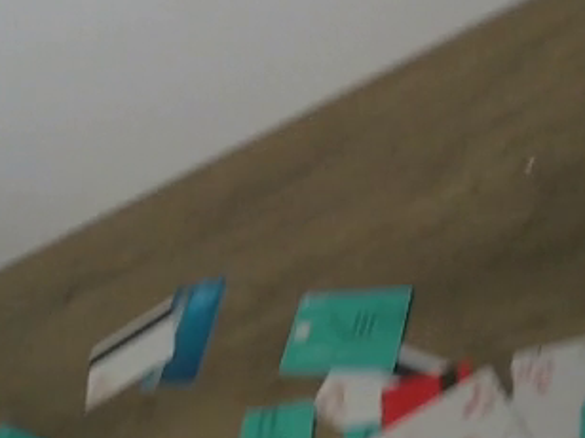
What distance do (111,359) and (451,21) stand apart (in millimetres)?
377

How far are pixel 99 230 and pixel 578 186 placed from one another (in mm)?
462

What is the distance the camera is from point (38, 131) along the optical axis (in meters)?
0.657

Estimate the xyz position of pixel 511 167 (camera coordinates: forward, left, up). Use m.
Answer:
(0.464, -0.139, 0.033)

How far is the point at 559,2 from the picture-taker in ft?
1.730

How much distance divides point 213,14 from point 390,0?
0.137 metres

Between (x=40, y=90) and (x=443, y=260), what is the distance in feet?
1.221

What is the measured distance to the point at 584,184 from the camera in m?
0.425

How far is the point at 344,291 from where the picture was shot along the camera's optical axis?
0.487 metres

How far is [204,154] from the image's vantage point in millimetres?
681

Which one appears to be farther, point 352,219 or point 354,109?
point 354,109

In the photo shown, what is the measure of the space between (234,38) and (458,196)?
8.97 inches

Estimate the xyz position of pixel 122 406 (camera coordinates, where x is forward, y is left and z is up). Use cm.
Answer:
(54.9, 12.3, -13.5)

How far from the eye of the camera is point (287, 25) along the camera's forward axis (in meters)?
0.576

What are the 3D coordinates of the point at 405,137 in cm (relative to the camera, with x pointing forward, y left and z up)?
(54.1, -8.3, 6.0)

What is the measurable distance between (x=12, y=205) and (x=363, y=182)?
379 mm

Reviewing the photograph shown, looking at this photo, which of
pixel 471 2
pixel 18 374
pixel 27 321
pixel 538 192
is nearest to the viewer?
pixel 538 192

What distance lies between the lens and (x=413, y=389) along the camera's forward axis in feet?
1.356

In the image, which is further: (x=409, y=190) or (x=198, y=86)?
(x=198, y=86)

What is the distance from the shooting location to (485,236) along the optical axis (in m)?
0.446

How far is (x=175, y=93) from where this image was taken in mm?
626

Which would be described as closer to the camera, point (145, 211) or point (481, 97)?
point (481, 97)

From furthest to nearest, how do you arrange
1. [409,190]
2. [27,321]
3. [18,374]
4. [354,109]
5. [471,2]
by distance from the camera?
[27,321] → [18,374] → [354,109] → [471,2] → [409,190]
